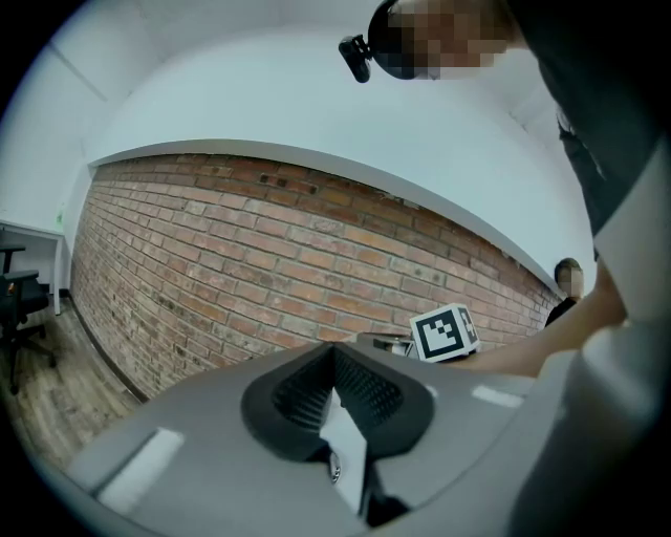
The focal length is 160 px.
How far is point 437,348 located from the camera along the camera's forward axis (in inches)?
6.40

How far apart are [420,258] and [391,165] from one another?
331 millimetres

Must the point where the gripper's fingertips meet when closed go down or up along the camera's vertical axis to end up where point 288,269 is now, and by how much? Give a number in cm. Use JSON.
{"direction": "up", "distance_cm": 4.8}

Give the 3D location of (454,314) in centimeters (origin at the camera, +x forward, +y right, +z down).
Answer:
(16.9, 15.2, 6.0)

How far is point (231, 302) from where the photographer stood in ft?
1.564

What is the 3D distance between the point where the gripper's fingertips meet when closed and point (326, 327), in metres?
0.412

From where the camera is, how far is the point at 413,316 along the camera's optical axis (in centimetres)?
51.8

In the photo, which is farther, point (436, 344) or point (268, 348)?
point (268, 348)

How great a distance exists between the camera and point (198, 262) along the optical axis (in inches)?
18.72

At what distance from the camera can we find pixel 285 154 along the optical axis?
0.428 m

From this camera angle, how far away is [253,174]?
508 mm

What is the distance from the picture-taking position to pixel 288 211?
20.11 inches

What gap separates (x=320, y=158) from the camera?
1.372 feet

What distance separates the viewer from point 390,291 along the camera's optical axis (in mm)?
517

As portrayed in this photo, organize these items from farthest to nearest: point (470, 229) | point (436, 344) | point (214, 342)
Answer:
1. point (470, 229)
2. point (214, 342)
3. point (436, 344)

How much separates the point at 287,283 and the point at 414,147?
605 mm

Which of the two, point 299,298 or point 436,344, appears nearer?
point 436,344

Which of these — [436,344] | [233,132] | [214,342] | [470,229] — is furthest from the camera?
[470,229]

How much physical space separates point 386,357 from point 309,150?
1.648 ft

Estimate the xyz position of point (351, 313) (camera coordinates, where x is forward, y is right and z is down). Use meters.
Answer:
(0.504, 0.056, 0.150)

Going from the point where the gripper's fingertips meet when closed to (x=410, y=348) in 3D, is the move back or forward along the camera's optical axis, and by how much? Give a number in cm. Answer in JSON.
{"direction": "forward", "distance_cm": 7.9}

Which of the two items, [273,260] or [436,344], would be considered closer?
[436,344]

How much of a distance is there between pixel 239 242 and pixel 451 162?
0.783 metres

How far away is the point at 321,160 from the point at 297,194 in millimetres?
144

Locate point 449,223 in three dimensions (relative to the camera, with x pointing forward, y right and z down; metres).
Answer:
(0.549, 0.463, -0.176)

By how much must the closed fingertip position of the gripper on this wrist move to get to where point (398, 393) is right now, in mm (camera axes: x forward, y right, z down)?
(-59, 18, -3)

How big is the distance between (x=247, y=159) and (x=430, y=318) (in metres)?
0.750
